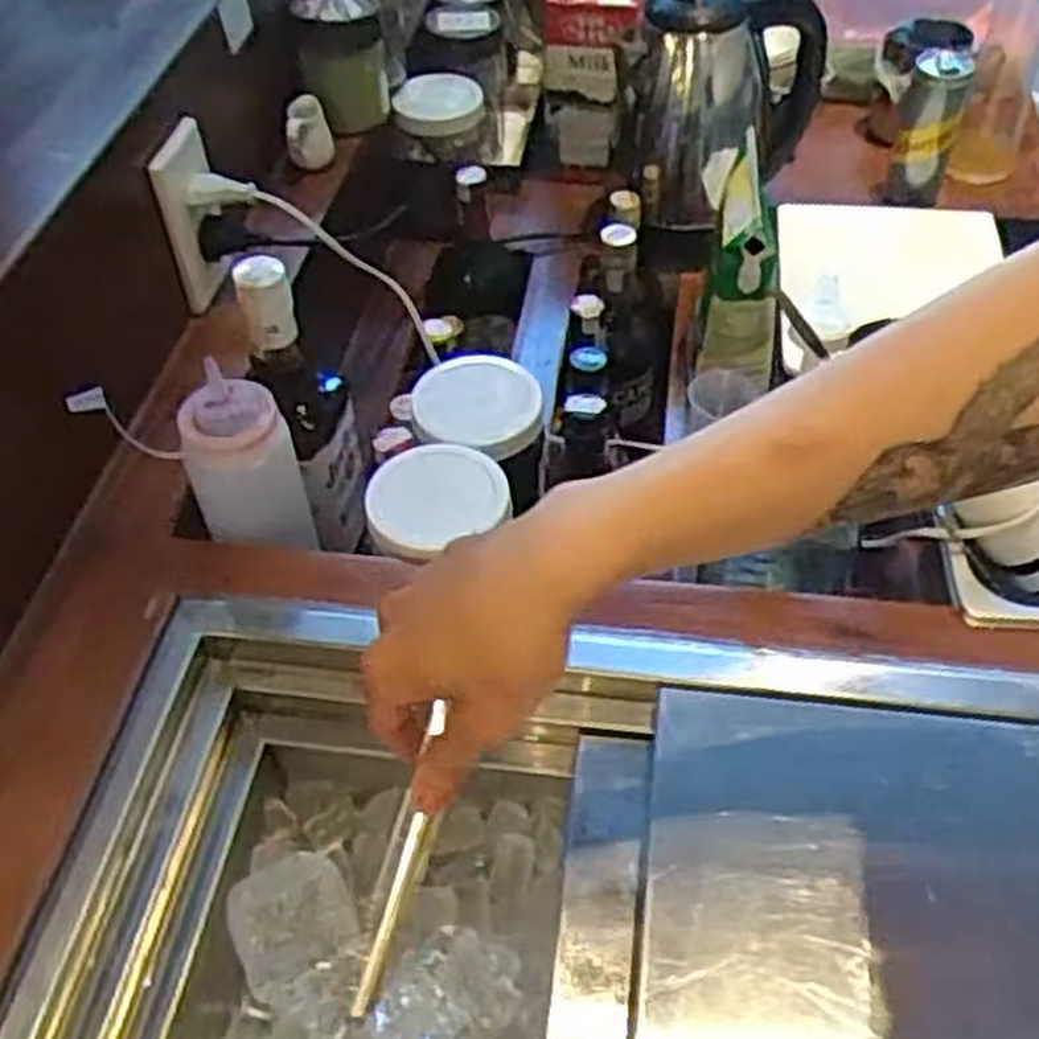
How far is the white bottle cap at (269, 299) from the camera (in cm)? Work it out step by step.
Opposite edges: (253, 255), (279, 350)
Physical size ≈ 6.1 cm
Apparent size = √((279 − 253)² + (350 − 255)²) = 98 px
Focal length ≈ 1050 px
Distance from the camera = focal length × physical size / apparent size = 1050 × 6.1 / 98 = 65.4 cm
